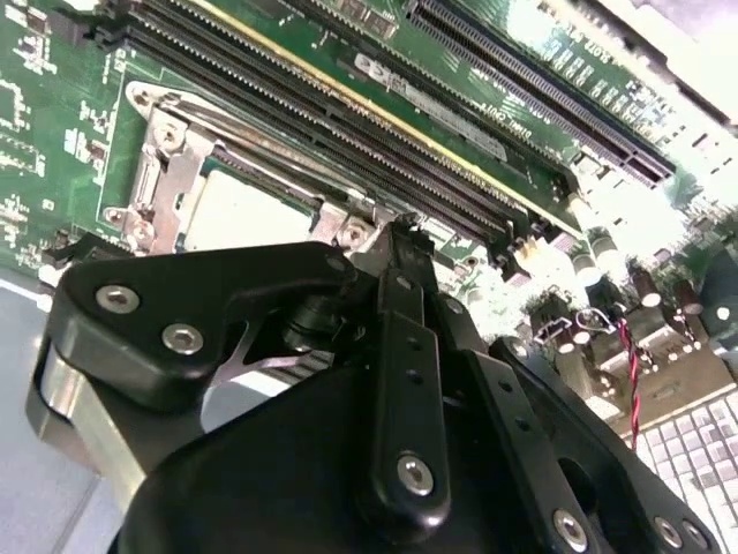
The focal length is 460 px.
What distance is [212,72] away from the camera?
0.132 m

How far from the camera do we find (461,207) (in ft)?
0.515

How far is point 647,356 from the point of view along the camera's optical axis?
0.175m

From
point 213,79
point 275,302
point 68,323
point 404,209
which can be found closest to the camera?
point 68,323

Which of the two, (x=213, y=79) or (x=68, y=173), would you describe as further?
(x=68, y=173)

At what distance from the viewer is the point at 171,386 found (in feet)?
0.223

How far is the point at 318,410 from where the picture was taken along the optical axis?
0.077 m

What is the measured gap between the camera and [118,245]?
7.45 inches

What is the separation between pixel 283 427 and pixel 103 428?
0.027 m

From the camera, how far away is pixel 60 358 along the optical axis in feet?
0.231

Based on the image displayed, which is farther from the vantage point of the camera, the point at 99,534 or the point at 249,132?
the point at 99,534

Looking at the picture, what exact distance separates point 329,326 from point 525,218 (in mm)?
81

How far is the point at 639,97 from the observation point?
12.7 cm

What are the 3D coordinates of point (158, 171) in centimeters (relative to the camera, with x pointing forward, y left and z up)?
(15.6, 7.2, 3.5)

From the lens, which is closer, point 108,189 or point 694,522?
point 694,522

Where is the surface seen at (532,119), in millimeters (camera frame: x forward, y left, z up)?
(135, -49, 46)

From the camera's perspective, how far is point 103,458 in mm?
68

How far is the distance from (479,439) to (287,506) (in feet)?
0.131

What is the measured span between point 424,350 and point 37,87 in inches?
5.92

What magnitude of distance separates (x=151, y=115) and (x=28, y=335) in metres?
0.123

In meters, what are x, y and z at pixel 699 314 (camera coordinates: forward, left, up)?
(0.168, -0.124, -0.015)

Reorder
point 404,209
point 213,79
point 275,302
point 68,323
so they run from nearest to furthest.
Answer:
point 68,323
point 275,302
point 213,79
point 404,209

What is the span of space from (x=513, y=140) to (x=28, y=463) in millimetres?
207
